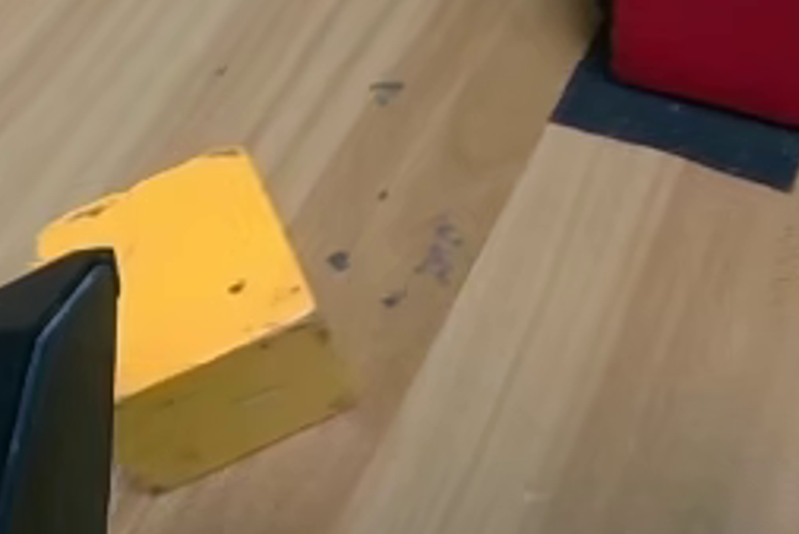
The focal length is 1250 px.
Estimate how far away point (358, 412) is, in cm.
22.5
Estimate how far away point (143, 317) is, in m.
0.198
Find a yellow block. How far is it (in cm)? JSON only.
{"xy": [228, 361], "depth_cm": 19.5}
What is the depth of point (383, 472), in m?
0.218
